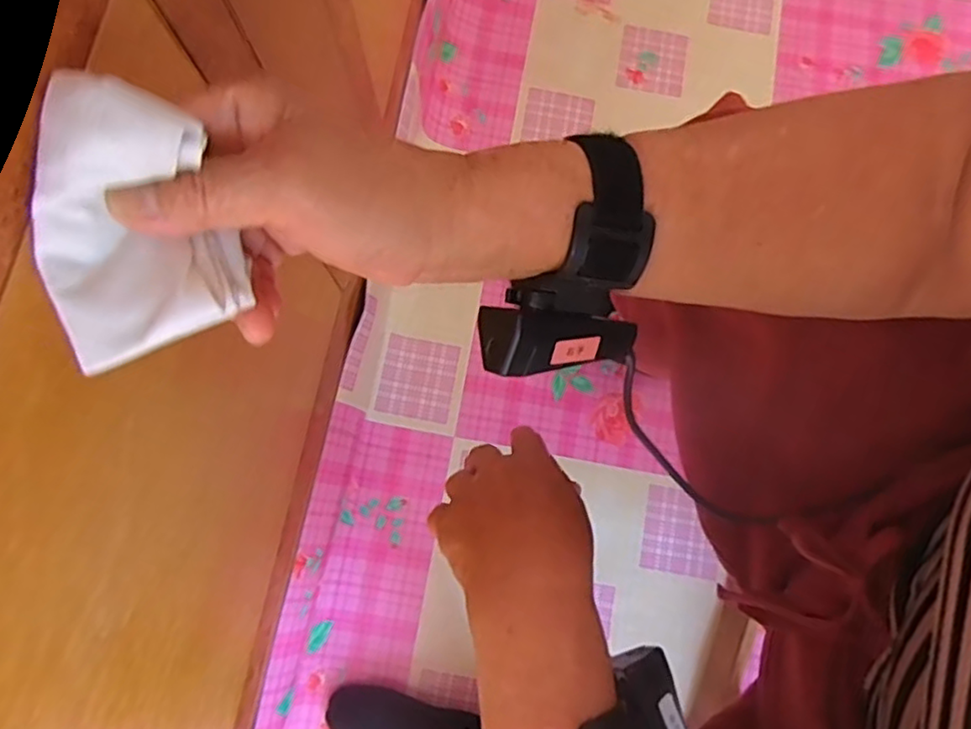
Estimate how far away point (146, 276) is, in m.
0.181
